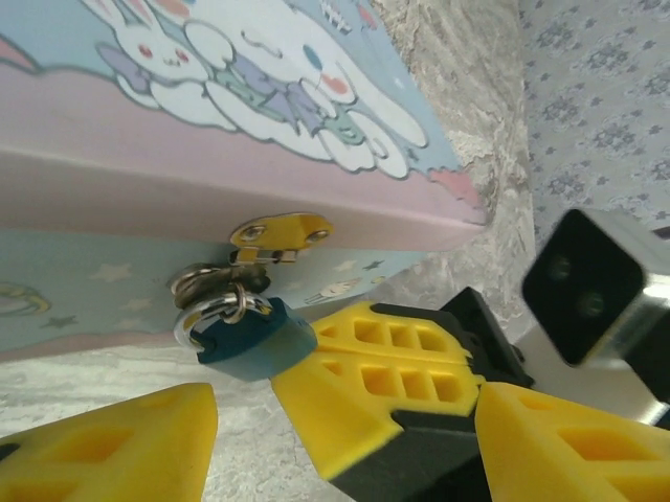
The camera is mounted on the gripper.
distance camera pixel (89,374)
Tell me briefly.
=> In camera coordinates, pixel (89,374) has a depth of 6.0 inches.
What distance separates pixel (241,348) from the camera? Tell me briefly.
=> The camera is separated from pixel (241,348) by 3.8 inches.
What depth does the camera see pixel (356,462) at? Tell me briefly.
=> The distance between the lens and pixel (356,462) is 4.7 inches.
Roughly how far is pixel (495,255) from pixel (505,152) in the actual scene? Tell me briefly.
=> The distance separating pixel (495,255) and pixel (505,152) is roughly 5.4 inches.
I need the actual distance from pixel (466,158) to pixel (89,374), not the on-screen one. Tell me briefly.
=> Going straight from pixel (466,158) to pixel (89,374) covers 14.8 inches.
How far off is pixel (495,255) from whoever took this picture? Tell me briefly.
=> Pixel (495,255) is at a depth of 18.2 inches.
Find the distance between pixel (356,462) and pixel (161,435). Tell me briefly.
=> The segment joining pixel (356,462) and pixel (161,435) has a length of 2.8 inches.
